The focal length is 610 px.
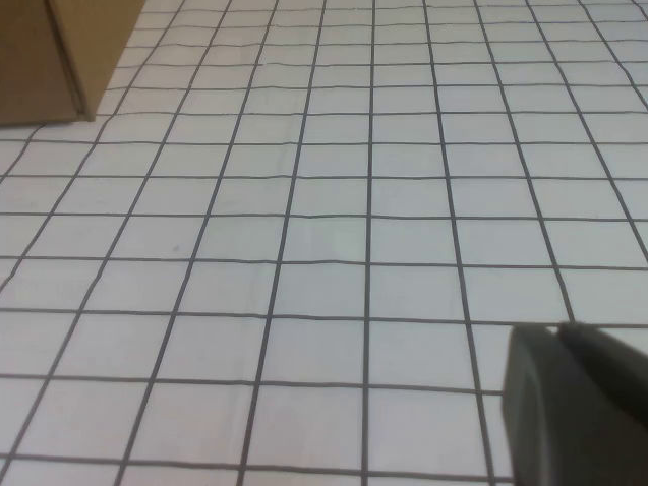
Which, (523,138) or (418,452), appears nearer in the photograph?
(418,452)

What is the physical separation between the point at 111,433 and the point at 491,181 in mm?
255

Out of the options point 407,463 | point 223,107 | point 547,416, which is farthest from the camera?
point 223,107

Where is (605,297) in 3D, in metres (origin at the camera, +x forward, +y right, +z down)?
(0.302, 0.136, 0.026)

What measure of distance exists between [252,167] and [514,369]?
0.307m

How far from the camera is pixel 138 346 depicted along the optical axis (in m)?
0.292

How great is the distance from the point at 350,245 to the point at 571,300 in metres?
0.115

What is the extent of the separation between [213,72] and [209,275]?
0.790ft

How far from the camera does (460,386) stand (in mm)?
266

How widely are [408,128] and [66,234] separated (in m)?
0.232

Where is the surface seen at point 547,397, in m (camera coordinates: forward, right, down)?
(0.087, 0.031, 0.022)

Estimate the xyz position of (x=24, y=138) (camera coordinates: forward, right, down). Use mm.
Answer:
(439, -213, -74)

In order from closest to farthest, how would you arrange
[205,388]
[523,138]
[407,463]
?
[407,463] → [205,388] → [523,138]

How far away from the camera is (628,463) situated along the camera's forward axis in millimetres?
69

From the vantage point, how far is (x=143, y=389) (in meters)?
0.273

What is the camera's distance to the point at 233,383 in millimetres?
273

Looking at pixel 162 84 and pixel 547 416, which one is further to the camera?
pixel 162 84

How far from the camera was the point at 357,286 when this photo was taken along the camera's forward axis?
31.5 centimetres

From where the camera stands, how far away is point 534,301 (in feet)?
0.991

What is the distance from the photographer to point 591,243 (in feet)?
1.088

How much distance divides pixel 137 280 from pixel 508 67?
33.1cm

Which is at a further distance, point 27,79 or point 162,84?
point 162,84

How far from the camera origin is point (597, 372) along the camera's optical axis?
0.093m
